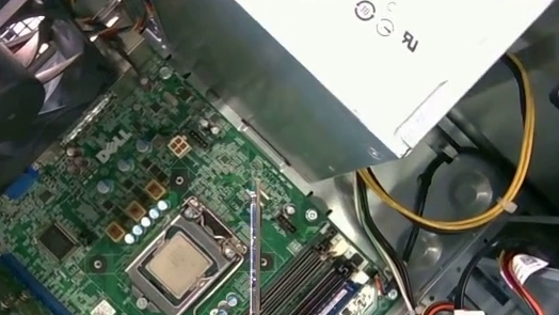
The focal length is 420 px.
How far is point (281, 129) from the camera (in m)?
0.23
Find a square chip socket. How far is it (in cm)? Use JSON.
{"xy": [194, 254], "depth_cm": 26.7}
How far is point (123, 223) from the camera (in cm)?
27.3
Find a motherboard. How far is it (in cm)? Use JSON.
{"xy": [99, 277], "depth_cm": 27.3}
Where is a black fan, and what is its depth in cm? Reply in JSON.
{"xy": [4, 74], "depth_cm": 16.3}
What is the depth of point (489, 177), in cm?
28.6
